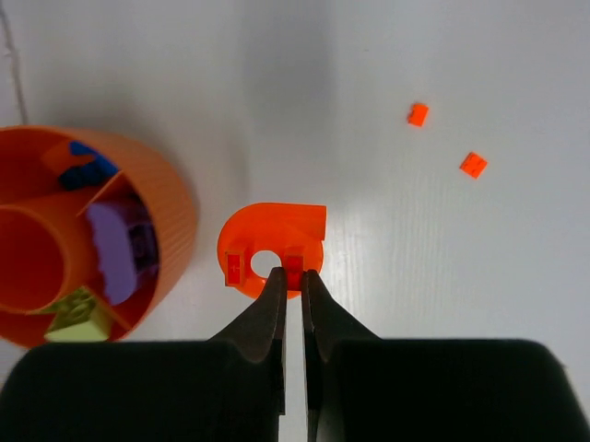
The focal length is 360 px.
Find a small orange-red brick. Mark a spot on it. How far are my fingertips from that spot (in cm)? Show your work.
Where the fingertips would meet: at (294, 278), depth ≈ 14.9 cm
Small orange-red brick: at (473, 166), depth ≈ 29.3 cm
Forward = object depth − fingertip depth = 29.3 − 14.9 = 14.4 cm
Right of the fingertips ≈ 14.2 cm
Down from the fingertips ≈ -7.0 cm
Total distance = √(forward² + right² + down²) = √(14.4² + 14.2² + (-7.0)²) = 21.4 cm
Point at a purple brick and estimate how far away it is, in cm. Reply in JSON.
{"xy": [124, 241], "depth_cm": 21.2}
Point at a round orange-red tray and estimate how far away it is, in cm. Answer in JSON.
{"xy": [170, 216], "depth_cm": 23.6}
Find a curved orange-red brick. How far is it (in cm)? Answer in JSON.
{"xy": [267, 226], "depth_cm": 15.5}
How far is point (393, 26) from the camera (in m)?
0.27
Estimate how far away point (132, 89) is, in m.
0.29
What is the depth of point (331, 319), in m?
0.09
